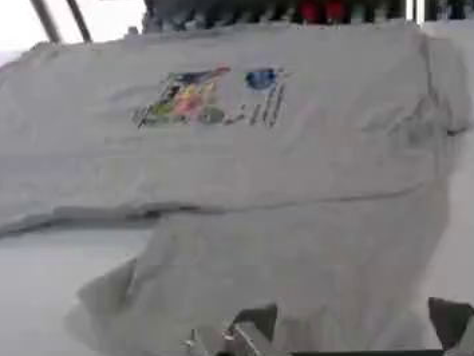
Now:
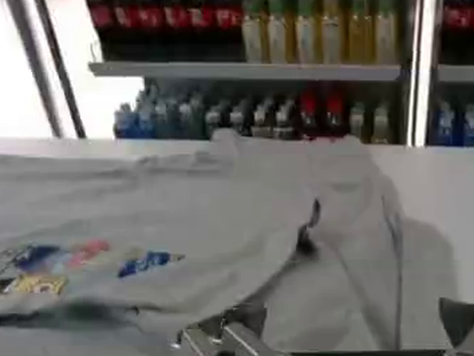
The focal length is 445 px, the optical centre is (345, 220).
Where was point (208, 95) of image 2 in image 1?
[210, 11]
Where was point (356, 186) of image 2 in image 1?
[356, 56]
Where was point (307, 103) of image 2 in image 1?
[308, 10]
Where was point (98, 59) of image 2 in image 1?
out of view
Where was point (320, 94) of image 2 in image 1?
[320, 1]
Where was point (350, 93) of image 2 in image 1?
out of view
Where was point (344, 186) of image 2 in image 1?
[346, 57]
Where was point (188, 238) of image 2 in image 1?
[226, 100]
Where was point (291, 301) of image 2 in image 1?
[310, 130]
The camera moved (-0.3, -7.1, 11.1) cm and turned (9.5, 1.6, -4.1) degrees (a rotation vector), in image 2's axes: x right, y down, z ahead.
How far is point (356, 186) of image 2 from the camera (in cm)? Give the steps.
Same point in image 1: (356, 56)
Lens distortion: small
With the camera's turn undone = (356, 56) rotated by (-9.5, -1.6, 4.1) degrees = (352, 136)
Shift in y = 136 - 186 = -50 px
Pixels from centre = 136 - 220 = -84 px
Depth = (focal length * move down - pixels from centre * move ahead) / shift = (445 * (-7.1) - (-84) * 11.1) / (-50) = (-3159.5 - (-932.4)) / (-50) = -2227.1 / (-50) = 44.5 cm
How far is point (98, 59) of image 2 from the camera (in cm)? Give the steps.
Same point in image 1: out of view, so can't triangulate
Estimated depth ≈ 127.5 cm
